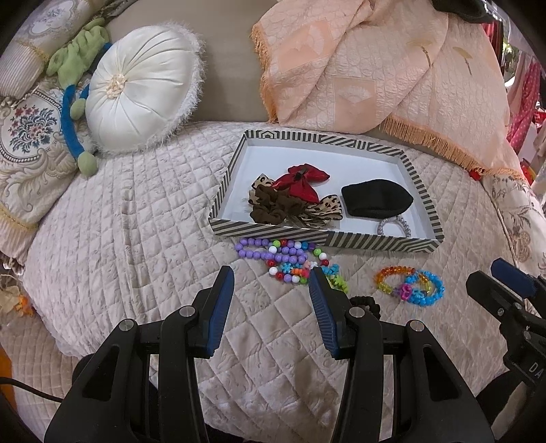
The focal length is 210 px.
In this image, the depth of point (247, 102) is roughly 49.6 centimetres.
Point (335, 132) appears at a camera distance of 46.2 centimetres.
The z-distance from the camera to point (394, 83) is 32.8 centimetres.
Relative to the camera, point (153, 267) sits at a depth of 24.4 centimetres.
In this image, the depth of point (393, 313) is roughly 20.2 centimetres.
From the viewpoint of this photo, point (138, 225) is 29.1 centimetres away.
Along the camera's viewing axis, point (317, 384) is 16.2 centimetres out.
